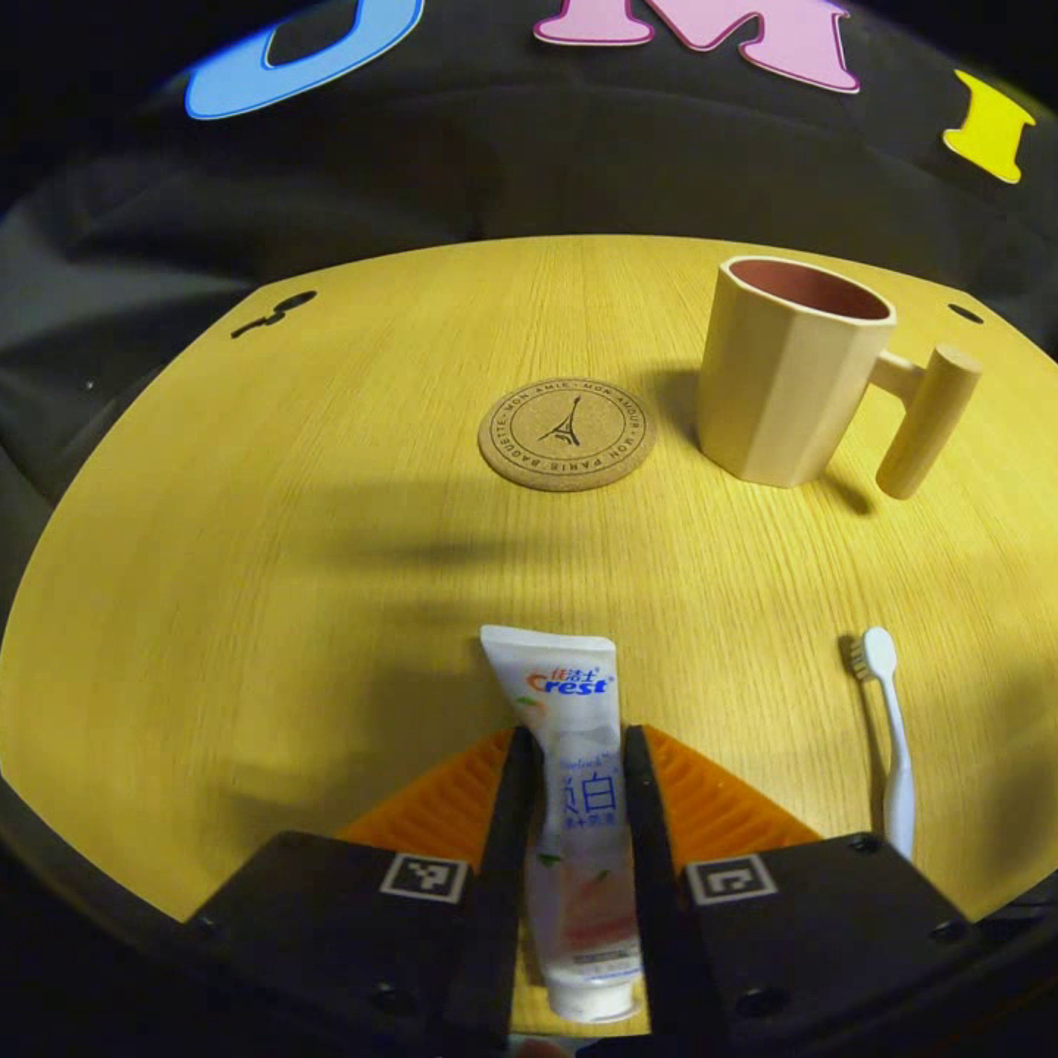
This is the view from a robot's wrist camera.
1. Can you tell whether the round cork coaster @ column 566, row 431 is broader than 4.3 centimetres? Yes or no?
Yes
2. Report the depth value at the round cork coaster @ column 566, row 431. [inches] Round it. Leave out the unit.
9
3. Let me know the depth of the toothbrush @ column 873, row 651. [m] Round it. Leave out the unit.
0.15
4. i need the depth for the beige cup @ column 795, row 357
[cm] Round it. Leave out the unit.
15
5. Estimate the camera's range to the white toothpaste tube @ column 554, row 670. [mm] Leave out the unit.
133
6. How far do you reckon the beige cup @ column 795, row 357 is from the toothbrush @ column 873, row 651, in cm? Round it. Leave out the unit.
13
